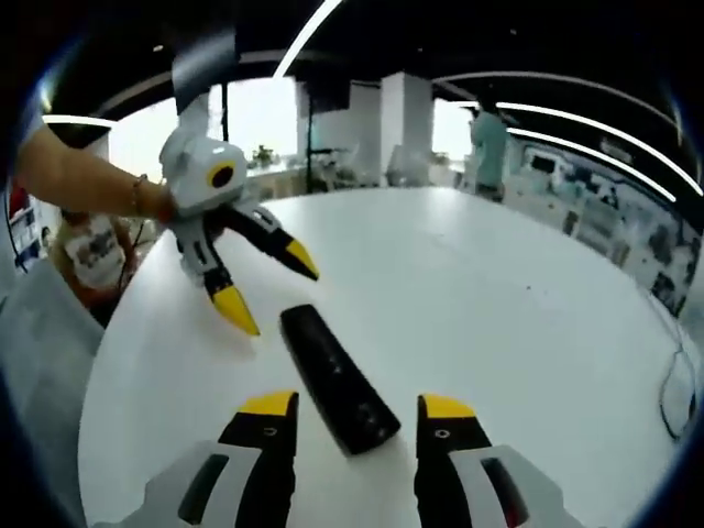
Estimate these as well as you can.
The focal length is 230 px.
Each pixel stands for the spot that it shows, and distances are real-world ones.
What distance is there between point (316, 396) and point (458, 128)? A rough figure will do.
Approx. 438 centimeters.

Please tell me the depth of point (458, 128) as seen from the camera. A rough figure will do.
Approx. 308 centimeters.

Depth reading at point (248, 138)? A rough figure will do.
Approx. 237 centimeters.

In this image, which is closer: point (460, 295) or point (514, 226)?
Point (460, 295).

So which is further, point (316, 396) or point (534, 292)?
Point (534, 292).

How far is point (417, 191) from where the picture was taken? A rough figure will do.
Approx. 81 centimeters.

Please compute the straight-line distance between point (514, 226) and point (417, 191). A rough figure will do.
Approx. 39 centimeters.

